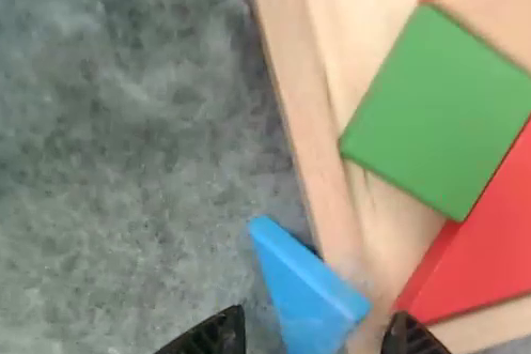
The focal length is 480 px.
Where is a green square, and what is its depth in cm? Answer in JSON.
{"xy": [442, 108], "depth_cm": 11.7}
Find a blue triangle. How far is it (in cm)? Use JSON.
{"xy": [299, 285], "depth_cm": 12.3}
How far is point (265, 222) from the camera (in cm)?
12.6
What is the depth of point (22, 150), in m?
0.12
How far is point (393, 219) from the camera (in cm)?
13.2
